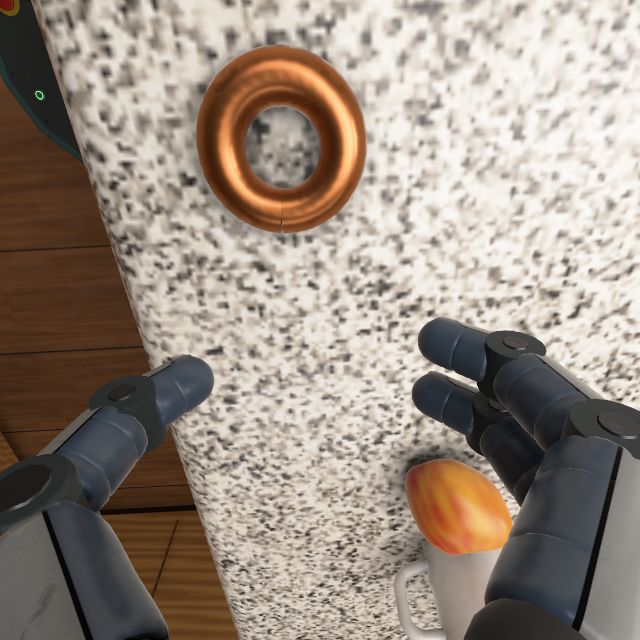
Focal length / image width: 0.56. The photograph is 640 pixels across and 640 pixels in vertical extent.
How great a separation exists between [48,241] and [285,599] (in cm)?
126.7

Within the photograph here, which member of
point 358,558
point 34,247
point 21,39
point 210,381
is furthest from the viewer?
point 34,247

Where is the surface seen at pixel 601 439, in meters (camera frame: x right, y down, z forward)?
(0.047, 0.020, 0.061)

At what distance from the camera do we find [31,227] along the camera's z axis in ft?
3.816

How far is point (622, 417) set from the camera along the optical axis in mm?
65

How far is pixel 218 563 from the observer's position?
401 millimetres

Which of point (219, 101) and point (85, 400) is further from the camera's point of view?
point (85, 400)

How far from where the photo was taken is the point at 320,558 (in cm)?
39.2

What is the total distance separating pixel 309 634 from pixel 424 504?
1.089 ft

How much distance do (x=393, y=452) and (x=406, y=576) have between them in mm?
139

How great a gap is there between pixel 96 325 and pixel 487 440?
4.943 feet

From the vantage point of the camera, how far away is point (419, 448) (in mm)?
317

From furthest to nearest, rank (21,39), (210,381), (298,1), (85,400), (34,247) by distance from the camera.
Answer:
(85,400)
(34,247)
(21,39)
(298,1)
(210,381)

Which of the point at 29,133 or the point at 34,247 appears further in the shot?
the point at 34,247

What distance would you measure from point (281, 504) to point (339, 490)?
58mm

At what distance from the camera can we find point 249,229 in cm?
22.4

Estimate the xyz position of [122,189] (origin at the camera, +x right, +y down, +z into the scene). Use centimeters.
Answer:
(-11.4, -7.5, 21.2)

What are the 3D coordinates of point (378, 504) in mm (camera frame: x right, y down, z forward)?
(56, 177, 352)

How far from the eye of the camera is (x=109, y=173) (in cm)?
20.9

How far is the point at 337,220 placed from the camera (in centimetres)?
22.3

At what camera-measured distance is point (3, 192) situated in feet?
3.648

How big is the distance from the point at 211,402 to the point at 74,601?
24.4 cm

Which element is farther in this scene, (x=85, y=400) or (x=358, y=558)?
(x=85, y=400)
